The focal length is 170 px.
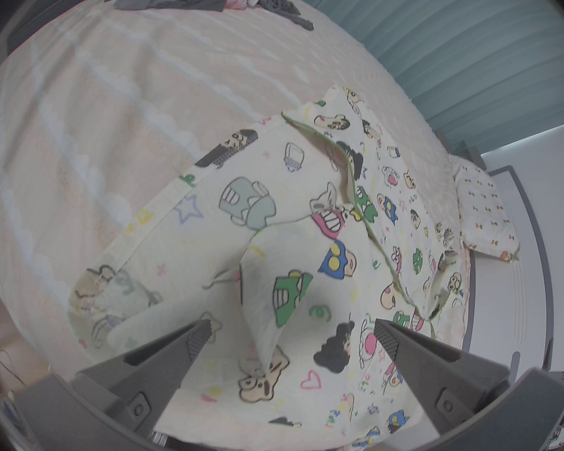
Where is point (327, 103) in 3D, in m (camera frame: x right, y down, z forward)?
(0.066, -0.185, 0.226)

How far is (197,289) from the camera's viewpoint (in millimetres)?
108

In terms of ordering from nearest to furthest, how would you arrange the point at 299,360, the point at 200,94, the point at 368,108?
the point at 299,360 → the point at 200,94 → the point at 368,108

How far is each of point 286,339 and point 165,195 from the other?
146 millimetres

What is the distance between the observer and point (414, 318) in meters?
0.22

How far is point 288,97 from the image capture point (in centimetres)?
20.1

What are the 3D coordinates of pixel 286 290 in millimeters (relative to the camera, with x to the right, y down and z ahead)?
(3, 47, 121)

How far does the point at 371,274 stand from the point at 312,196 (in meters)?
0.12

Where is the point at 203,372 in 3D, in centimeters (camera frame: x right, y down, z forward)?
(-5.7, 10.3, 9.2)

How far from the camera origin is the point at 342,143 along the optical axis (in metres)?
0.17

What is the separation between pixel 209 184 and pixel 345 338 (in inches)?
7.38

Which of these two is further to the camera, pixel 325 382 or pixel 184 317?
pixel 325 382

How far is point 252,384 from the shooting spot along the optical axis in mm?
102

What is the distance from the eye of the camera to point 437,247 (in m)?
0.31

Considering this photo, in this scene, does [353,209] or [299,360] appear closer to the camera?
[299,360]

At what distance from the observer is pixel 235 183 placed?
0.14m

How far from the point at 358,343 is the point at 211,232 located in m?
0.19

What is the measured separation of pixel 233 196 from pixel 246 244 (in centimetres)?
4.0

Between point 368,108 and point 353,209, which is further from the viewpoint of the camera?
point 368,108

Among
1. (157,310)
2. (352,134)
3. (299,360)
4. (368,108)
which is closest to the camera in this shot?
(157,310)

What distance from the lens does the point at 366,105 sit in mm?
280

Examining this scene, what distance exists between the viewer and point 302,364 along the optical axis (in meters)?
0.12

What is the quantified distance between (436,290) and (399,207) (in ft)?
0.64
